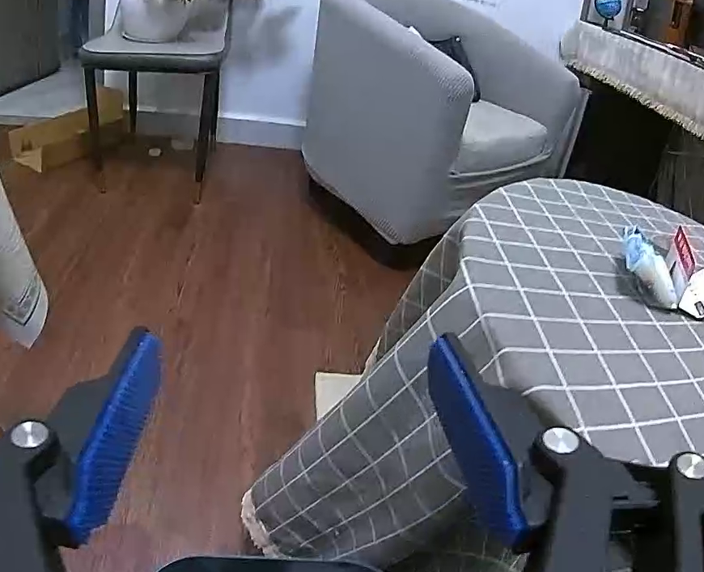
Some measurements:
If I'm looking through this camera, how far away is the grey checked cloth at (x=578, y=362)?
0.299 m
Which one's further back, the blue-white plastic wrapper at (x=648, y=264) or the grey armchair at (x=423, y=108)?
the grey armchair
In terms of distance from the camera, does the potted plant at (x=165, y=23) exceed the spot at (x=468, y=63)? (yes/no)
no
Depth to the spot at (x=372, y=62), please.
1.064 m
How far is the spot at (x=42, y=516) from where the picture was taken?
0.061 m
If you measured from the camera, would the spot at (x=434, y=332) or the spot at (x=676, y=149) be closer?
the spot at (x=434, y=332)
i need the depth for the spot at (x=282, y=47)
1.582 m
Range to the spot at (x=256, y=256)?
1.225 m
